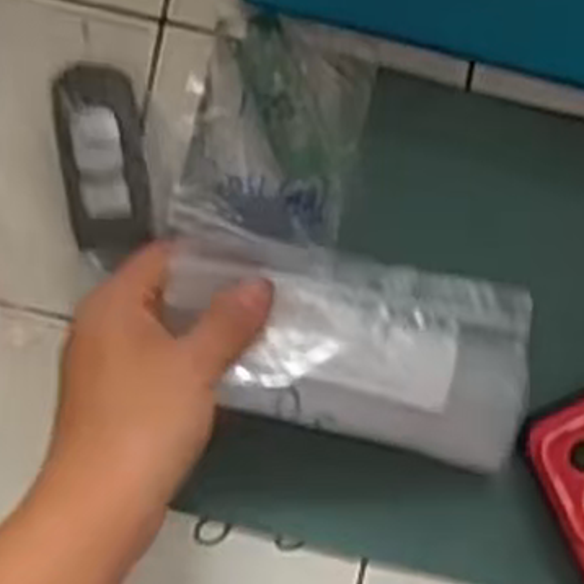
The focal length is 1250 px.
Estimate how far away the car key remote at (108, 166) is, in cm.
46.8
